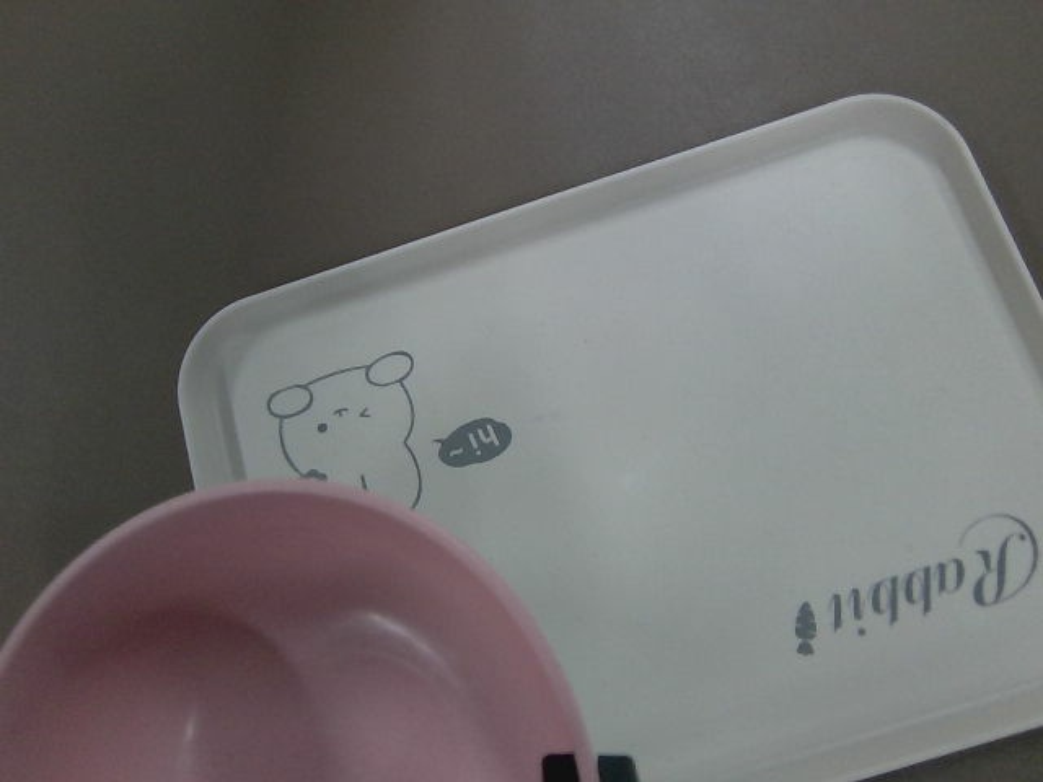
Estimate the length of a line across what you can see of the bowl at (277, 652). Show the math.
Actual size ≈ 12.3 cm
Opposite edges: (13, 632), (536, 632)
Size in pixels = 536 - 13 = 523 px
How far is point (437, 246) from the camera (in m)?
0.294
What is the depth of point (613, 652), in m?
0.261
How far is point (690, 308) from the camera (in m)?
0.281
